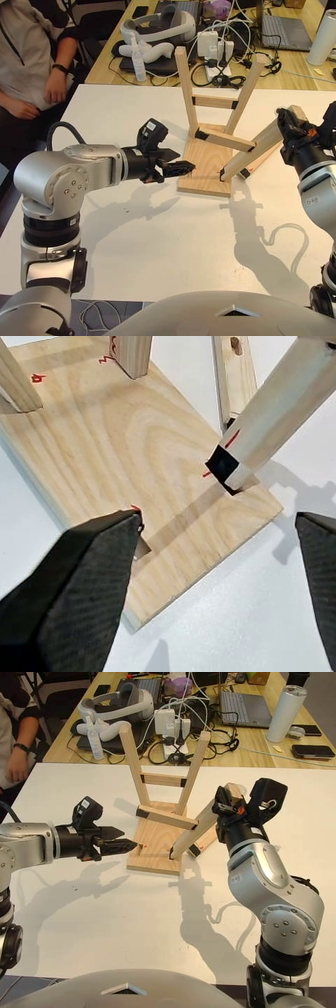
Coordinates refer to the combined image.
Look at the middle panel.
> The point at (214, 560) or the loose leg at (231, 360), farther from camera? Answer in a sentence.
The loose leg at (231, 360) is the farther one.
> Depth to the point at (155, 429), please. Answer in a sentence.
I'd say 24.0 cm.
> hey which is further back, the point at (274, 437) or the point at (2, 538)
Tell me briefly.
The point at (2, 538), I'd say.
> How far does the point at (101, 493) lie from the point of view of this shot? Tell me briefly.
20.9 cm, roughly.
> What's the 3D distance the loose leg at (231, 360) to the point at (324, 389)? Tell me briefly.
About 16.9 cm apart.
> Compute the depth of the point at (324, 389) in camera coordinates. Answer in a sentence.
The depth is 15.6 cm.
> In three-dimensional space, how far apart are the point at (155, 429) and the point at (17, 404)? Tell me briefly.
Around 9.5 cm.
